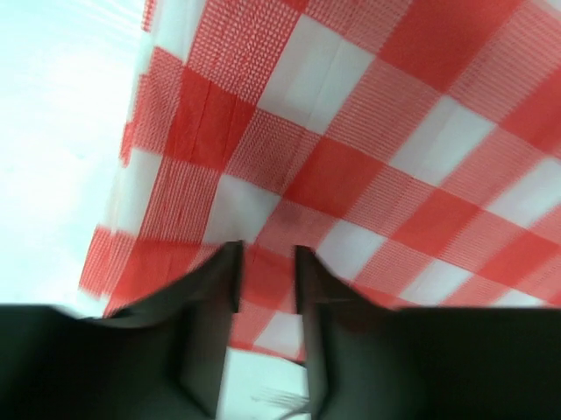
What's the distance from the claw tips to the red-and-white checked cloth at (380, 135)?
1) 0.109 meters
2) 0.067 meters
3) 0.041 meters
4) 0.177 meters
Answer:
2) 0.067 meters
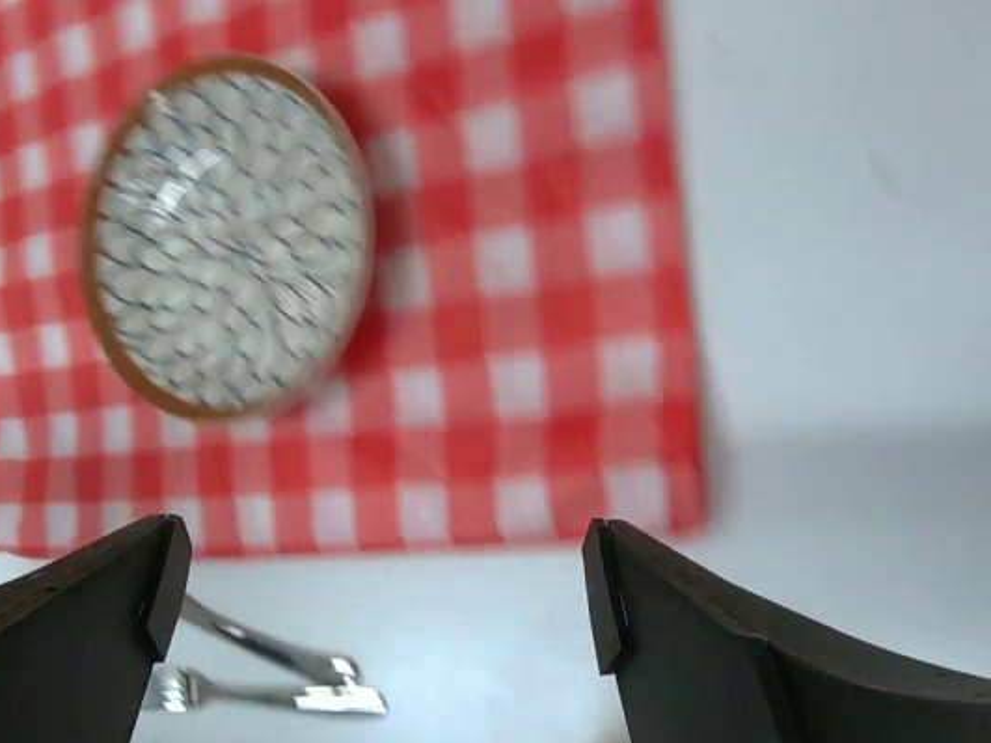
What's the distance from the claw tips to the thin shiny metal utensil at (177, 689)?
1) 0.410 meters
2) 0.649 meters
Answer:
1) 0.410 meters
